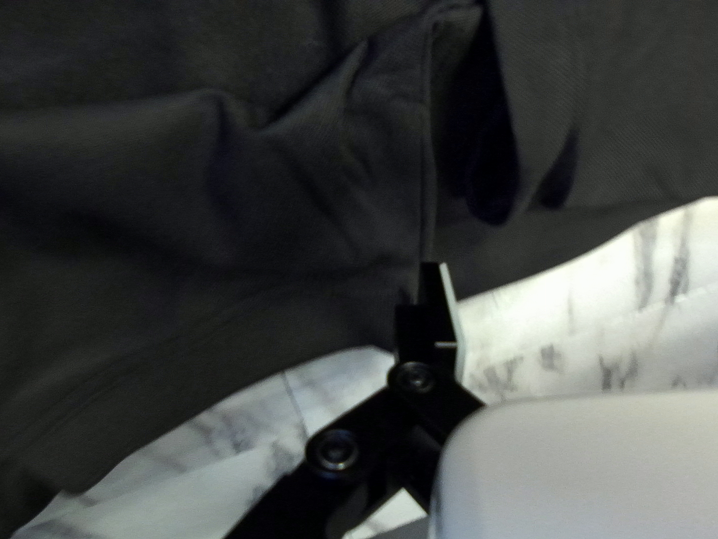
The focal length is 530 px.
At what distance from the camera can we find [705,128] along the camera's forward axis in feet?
0.622

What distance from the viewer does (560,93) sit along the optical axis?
0.153 meters

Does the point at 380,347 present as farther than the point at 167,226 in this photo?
Yes

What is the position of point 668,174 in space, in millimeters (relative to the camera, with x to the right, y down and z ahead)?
(115, -35, 193)

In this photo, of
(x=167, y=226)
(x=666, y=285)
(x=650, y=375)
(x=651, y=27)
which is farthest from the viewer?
(x=650, y=375)

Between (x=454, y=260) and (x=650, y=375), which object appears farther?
(x=650, y=375)

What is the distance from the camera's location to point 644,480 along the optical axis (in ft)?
0.215

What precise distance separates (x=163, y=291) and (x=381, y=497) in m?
0.103

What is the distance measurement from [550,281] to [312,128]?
15.5 cm

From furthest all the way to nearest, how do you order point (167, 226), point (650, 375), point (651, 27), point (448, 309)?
point (650, 375) > point (651, 27) > point (167, 226) > point (448, 309)

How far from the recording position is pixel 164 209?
14.0cm

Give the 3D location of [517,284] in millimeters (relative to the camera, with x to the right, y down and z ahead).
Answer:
(73, 7, 239)

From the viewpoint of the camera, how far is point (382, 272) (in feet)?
0.581

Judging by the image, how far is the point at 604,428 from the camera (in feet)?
0.240

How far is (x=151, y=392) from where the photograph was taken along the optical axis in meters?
0.190

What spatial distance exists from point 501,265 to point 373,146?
0.280ft

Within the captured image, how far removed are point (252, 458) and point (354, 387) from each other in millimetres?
66

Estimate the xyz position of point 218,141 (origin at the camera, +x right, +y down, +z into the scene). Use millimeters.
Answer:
(-37, -34, 139)

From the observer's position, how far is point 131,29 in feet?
0.415

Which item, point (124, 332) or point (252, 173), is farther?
point (124, 332)

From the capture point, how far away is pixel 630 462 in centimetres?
6.8

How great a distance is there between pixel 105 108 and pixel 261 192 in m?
0.042

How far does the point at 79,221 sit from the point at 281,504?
94 mm
